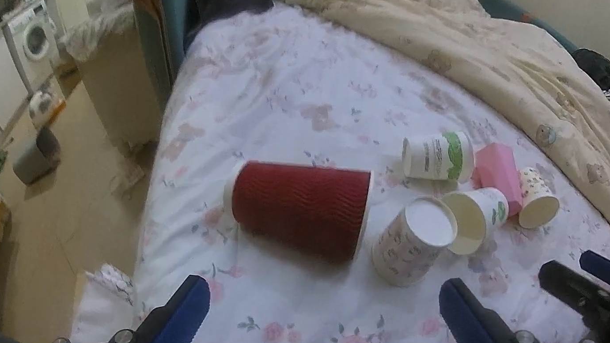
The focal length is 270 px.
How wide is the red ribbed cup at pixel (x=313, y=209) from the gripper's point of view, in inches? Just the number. 2.9
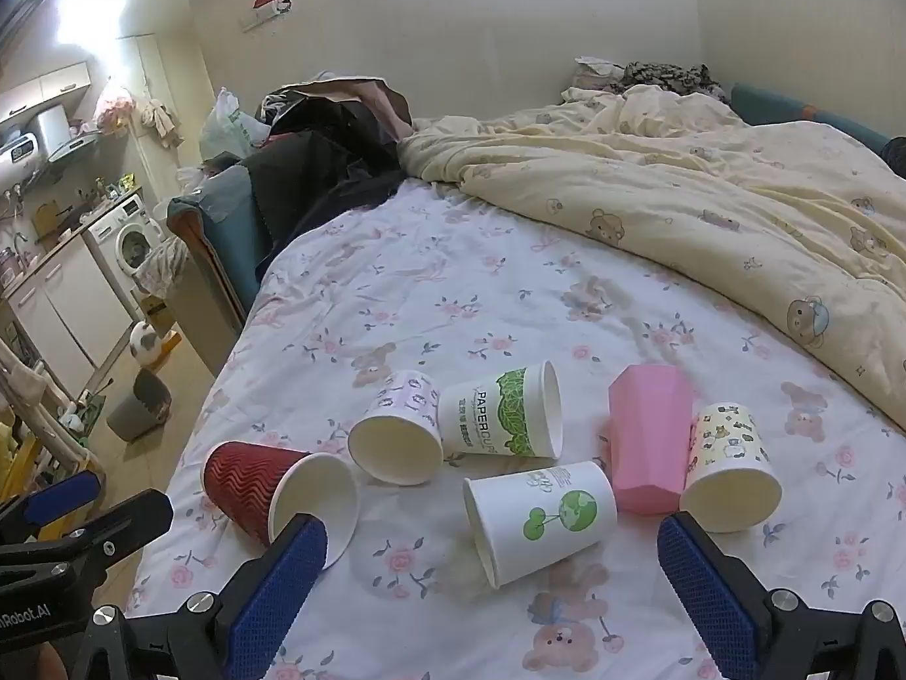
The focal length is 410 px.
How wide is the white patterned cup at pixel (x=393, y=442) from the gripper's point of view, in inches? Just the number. 2.5
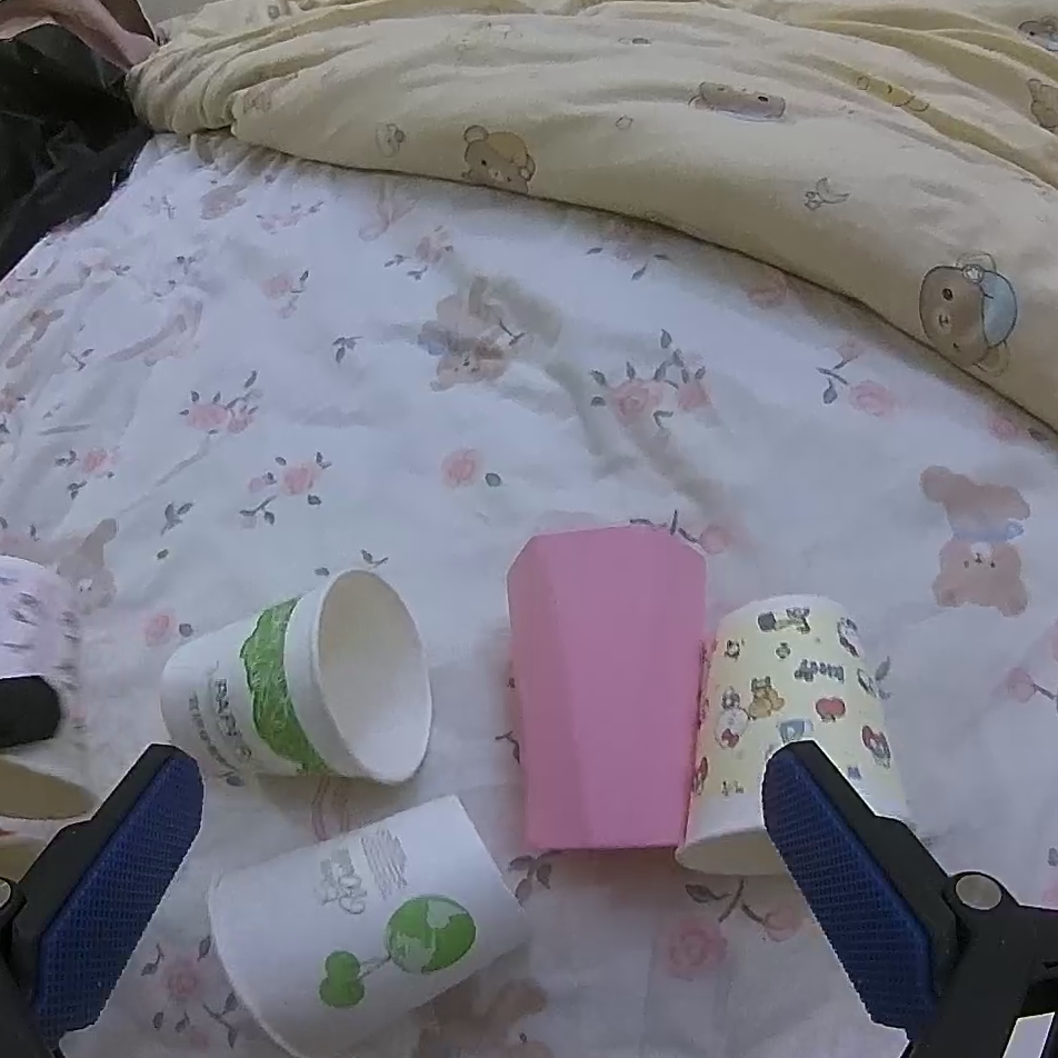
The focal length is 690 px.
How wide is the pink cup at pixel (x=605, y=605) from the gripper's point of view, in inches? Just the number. 2.2
